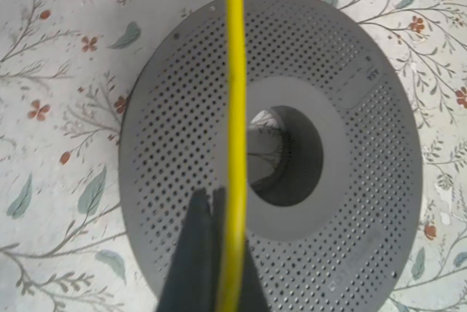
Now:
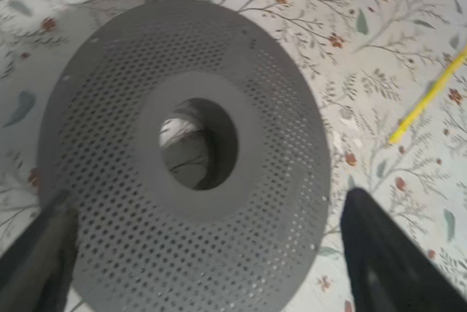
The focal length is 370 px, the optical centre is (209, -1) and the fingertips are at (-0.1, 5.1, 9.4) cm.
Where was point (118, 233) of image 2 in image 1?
[174, 199]
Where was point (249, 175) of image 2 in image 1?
[321, 211]
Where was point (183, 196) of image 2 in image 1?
[248, 200]
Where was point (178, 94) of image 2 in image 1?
[276, 96]
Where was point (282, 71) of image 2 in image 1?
[393, 116]
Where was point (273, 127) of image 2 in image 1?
[364, 174]
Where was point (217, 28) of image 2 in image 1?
[339, 43]
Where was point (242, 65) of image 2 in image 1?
[352, 93]
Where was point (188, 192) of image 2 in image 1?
[254, 197]
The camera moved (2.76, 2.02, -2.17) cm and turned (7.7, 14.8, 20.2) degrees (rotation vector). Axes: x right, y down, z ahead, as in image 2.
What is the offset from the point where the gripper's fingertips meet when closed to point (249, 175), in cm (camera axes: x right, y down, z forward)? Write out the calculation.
Same point in image 1: (321, 211)
Lens distortion: small, but non-square pixels can throw off triangulation
Depth by eye ≈ 24.6 cm
Right of the camera ≈ 2.6 cm
Down from the camera ≈ 10.9 cm
Offset = (right, down, depth) - fingertips = (2.6, 10.9, 24.6) - (-0.1, 5.1, 9.4) = (2.7, 5.8, 15.2) cm
Between the fingers? no
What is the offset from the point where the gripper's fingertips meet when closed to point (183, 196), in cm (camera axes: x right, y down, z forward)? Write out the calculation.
Same point in image 1: (248, 200)
Lens distortion: small
Corrected for the turn = (248, 200) rotated by (-7.7, -14.8, -20.2) degrees = (234, 253)
Parallax in y = 253 - 196 = 57 px
Pixels from centre = 253 - (-1) = 254 px
Depth = (focal length * move down - pixels from centre * move ahead) / parallax = (370 * 2.02 - 254 * (-2.17)) / 57 = (747.4 - (-551.18)) / 57 = 1298.58 / 57 = 22.8 cm
Right of the camera ≈ -1.7 cm
Down from the camera ≈ 11.4 cm
Offset = (right, down, depth) - fingertips = (-1.7, 11.4, 22.8) - (-0.1, 5.1, 9.4) = (-1.6, 6.3, 13.4) cm
Between the fingers? no
